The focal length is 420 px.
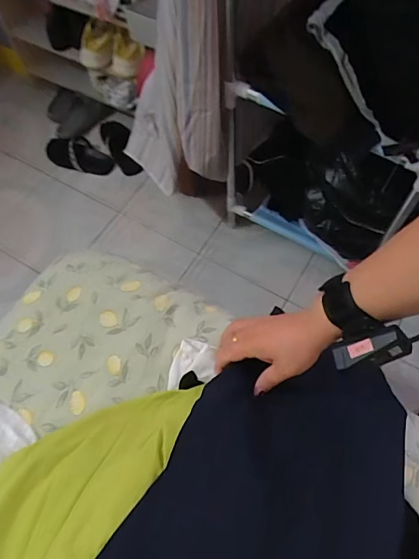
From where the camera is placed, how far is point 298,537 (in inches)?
16.90

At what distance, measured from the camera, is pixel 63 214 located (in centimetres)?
125.0

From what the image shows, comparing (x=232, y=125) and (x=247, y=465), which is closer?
(x=247, y=465)

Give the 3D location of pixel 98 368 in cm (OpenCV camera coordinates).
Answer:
(-14.4, 11.6, 54.2)

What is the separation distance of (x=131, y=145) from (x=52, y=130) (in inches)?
16.12

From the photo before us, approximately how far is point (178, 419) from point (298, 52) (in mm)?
625

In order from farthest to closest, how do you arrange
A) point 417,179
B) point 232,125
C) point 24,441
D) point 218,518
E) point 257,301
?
point 257,301, point 232,125, point 417,179, point 24,441, point 218,518

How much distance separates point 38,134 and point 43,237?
1.180 ft

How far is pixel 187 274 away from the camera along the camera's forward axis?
1207mm

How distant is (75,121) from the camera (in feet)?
4.316

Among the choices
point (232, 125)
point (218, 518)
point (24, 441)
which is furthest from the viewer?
point (232, 125)

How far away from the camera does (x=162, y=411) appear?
489mm

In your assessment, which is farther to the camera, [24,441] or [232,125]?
[232,125]

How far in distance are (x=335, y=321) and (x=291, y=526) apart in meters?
0.219

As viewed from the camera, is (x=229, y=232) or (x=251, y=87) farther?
(x=229, y=232)

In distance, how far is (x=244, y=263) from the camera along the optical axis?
1195mm

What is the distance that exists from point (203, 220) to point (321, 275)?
0.378 metres

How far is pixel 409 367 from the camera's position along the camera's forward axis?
107.8 cm

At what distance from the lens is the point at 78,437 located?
488mm

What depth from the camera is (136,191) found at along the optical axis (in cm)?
126.0

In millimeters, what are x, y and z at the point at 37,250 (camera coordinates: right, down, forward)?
(-500, -83, 1213)

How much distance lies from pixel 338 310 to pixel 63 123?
1.200 m

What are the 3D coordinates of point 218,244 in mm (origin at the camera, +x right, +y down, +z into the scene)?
(27, -102, 1226)
